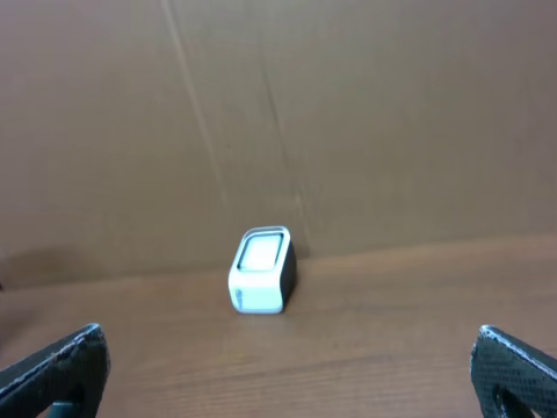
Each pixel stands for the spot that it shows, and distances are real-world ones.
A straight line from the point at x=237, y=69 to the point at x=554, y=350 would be 58.3 centimeters long.
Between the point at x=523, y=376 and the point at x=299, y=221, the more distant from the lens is the point at x=299, y=221.
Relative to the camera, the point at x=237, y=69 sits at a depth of 63.1 centimeters.
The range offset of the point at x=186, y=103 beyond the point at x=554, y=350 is 28.2 centimeters.
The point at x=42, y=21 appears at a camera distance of 68.9 centimeters.
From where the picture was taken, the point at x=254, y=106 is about 64.9 centimeters away.
